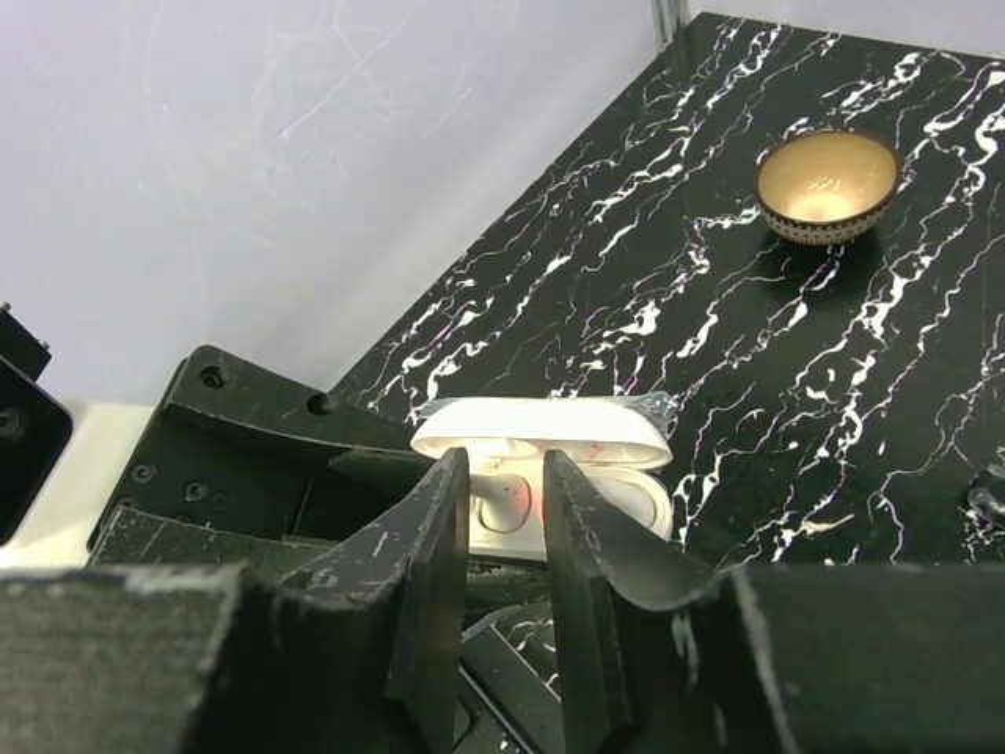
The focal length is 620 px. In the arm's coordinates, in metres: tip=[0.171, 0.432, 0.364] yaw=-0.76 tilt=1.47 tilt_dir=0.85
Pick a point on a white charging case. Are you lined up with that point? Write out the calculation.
White charging case: pixel (504, 432)
Going straight down, the gripper lands at: (513, 477)
Gap right in the picture: about 0.002 m
Gap up in the picture: about 0.006 m
Picture right, in the arm's axes = (cos(yaw), sin(yaw)) = (cos(-0.76), sin(-0.76)) = (0.725, -0.689)
Picture up, in the arm's axes = (-sin(yaw), cos(yaw)) = (0.689, 0.725)
Move = gap right * picture right + gap up * picture up = 0.002 * (0.725, -0.689) + 0.006 * (0.689, 0.725) = (0.006, 0.003) m
New position = tip + move = (0.171, 0.432) + (0.006, 0.003) = (0.177, 0.435) m
Length of the move = sqrt(0.006^2 + 0.003^2) = 0.007 m
Lined up (within 0.02 m)? 0.007 < 0.02, so yes
